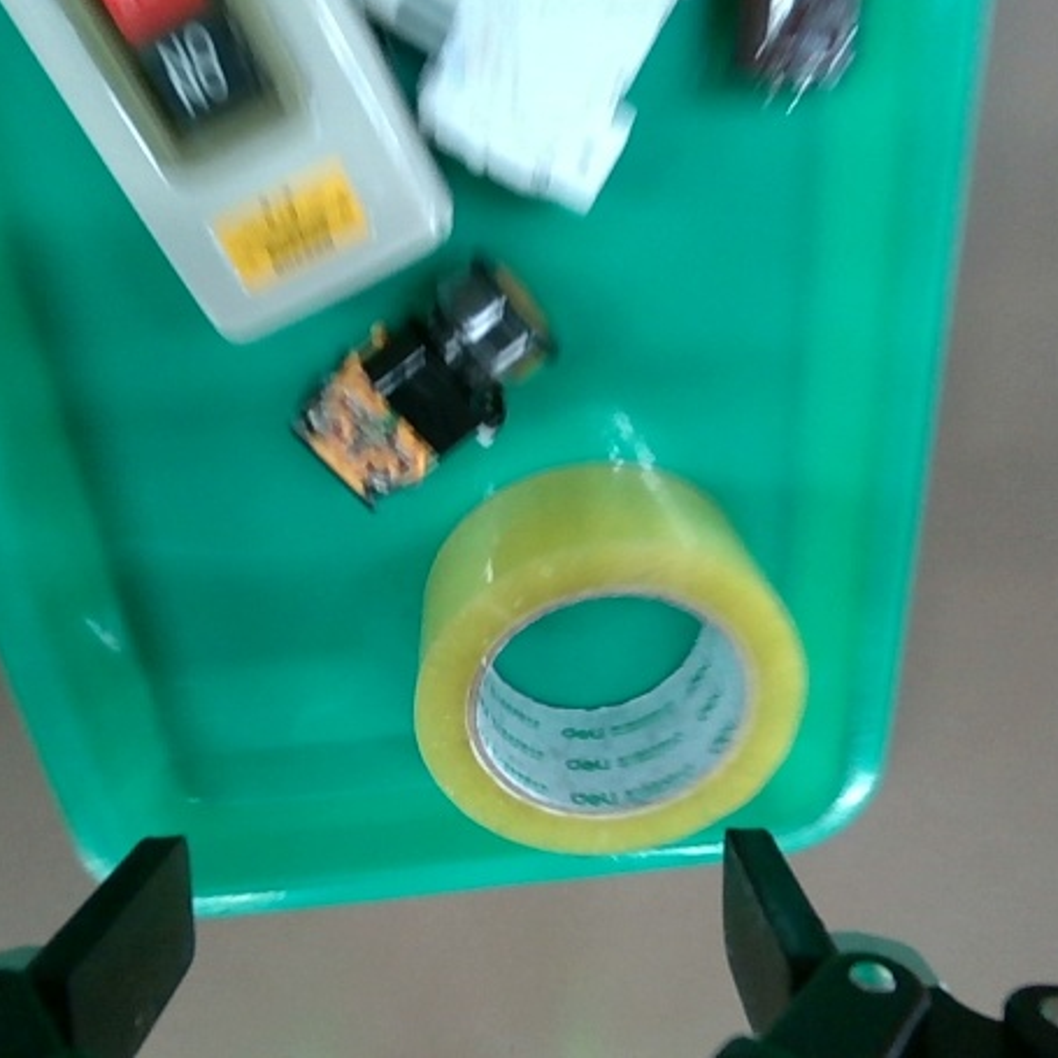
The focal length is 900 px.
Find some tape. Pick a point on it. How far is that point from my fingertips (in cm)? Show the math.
Where the fingertips would meet: at (462, 850), depth ~ 16.4 cm
Tape: at (638, 773), depth ~ 28.6 cm
Ahead = object depth - fingertip depth = 28.6 - 16.4 = 12.2 cm
Right of the fingertips ~ 4.8 cm
Down from the fingertips ~ 2.1 cm
Total distance = sqrt(ahead**2 + right**2 + down**2) = sqrt(12.2**2 + 4.8**2 + 2.1**2) = 13.3 cm
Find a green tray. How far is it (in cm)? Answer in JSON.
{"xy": [203, 615], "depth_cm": 28.5}
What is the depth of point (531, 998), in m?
0.38
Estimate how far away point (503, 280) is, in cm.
22.8
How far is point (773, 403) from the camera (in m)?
0.26
